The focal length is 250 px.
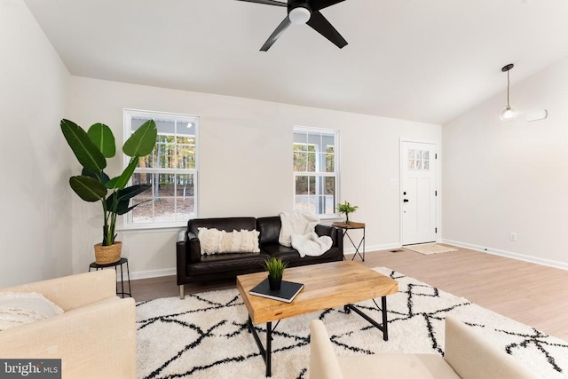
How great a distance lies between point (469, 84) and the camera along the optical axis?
4.14 metres

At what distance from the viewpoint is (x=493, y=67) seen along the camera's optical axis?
3762 millimetres

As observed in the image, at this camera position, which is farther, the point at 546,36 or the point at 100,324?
the point at 546,36

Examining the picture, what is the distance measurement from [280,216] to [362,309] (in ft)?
5.81

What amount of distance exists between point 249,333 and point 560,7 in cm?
484

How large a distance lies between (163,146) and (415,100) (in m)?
4.23

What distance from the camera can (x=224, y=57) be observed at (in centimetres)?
299

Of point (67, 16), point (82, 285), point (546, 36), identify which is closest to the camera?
point (82, 285)

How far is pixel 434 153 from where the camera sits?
5.42m

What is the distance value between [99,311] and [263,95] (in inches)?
132

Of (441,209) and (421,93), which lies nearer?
(421,93)

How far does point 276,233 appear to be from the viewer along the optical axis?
3.62 meters

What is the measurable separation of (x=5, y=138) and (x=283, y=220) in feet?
9.42

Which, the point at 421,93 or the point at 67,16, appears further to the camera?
the point at 421,93

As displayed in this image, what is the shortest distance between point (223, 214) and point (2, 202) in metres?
2.24

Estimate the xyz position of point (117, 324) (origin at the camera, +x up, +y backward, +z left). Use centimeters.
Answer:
(-68, -125, 84)

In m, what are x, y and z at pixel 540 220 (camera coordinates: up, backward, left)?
(-0.49, -3.95, -4.09)

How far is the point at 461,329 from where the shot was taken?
1.03 meters

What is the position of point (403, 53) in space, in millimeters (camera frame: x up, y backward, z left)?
(1770, -3240, -1556)

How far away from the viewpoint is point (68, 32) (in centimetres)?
245

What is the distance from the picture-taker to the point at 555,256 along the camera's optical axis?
378 centimetres

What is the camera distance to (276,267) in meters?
1.77

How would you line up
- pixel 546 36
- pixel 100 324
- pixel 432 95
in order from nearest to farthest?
pixel 100 324, pixel 546 36, pixel 432 95
